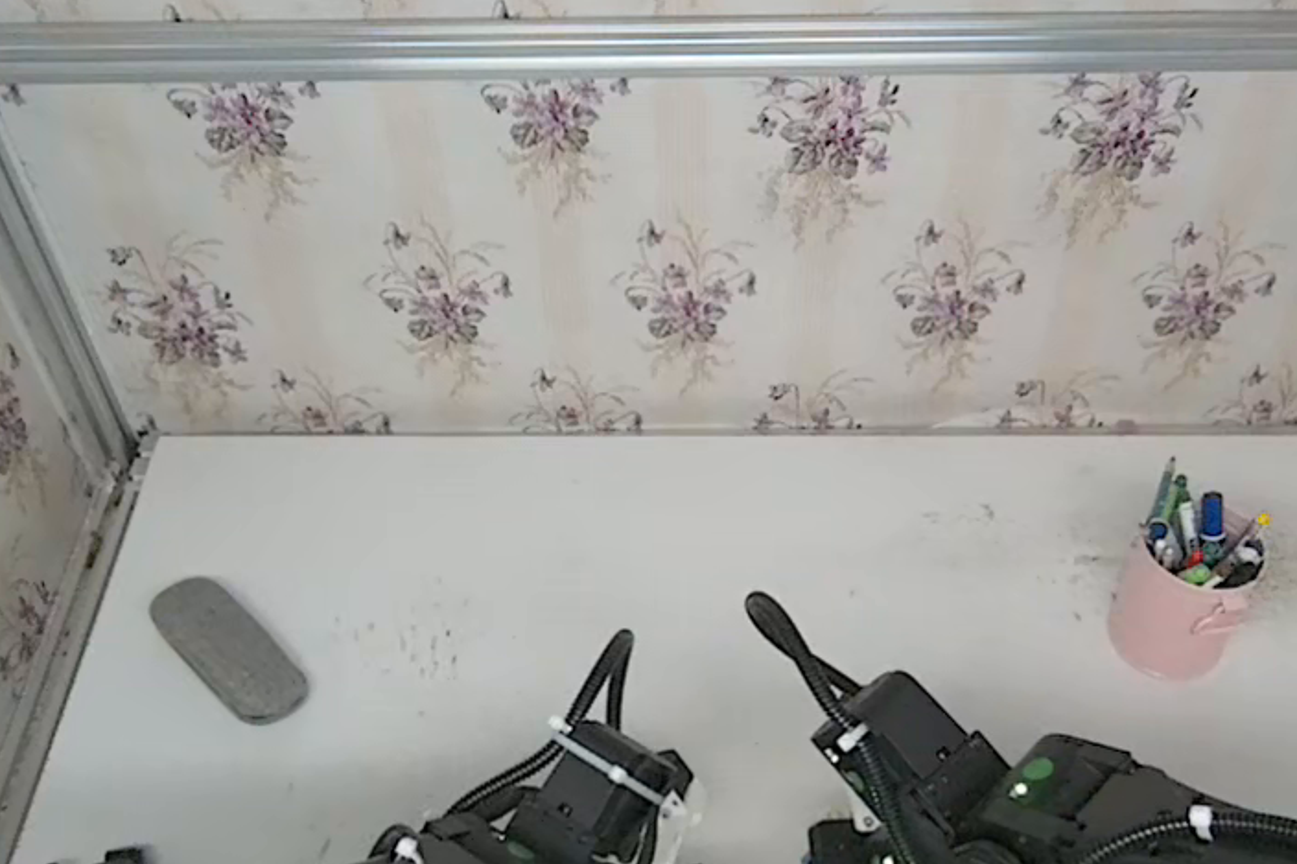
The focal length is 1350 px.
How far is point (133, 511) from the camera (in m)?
1.169
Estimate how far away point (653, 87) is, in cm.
102.0
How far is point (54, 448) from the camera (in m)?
1.168
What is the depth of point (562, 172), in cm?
107.1
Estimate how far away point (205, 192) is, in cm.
106.0
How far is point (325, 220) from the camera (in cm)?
109.3
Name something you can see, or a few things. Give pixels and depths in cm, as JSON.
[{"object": "pink pen cup", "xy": [1180, 588], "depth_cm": 97.9}, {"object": "grey oval eraser", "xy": [220, 638], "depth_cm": 104.0}]
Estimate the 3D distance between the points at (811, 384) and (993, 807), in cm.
66.3
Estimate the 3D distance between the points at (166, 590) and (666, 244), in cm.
49.3
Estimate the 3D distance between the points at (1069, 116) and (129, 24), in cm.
69.9
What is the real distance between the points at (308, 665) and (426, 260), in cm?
34.9
